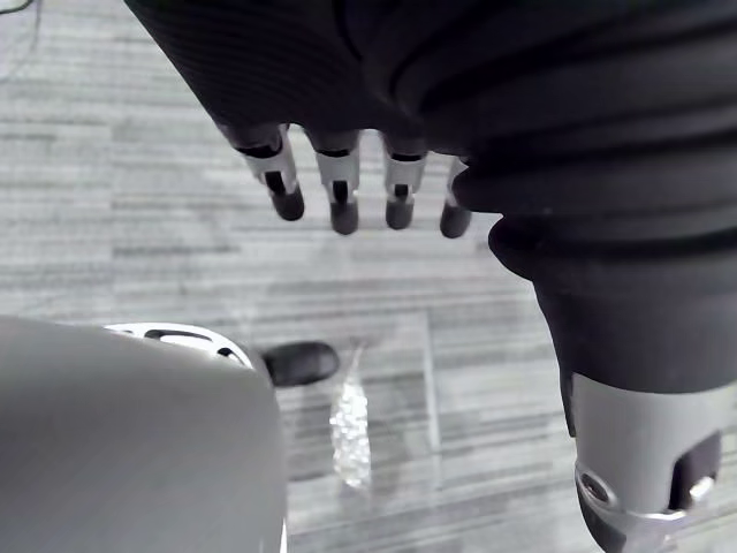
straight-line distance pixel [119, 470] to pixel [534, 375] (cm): 69.6
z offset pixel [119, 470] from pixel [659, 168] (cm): 4.1
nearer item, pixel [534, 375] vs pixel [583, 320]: pixel [583, 320]
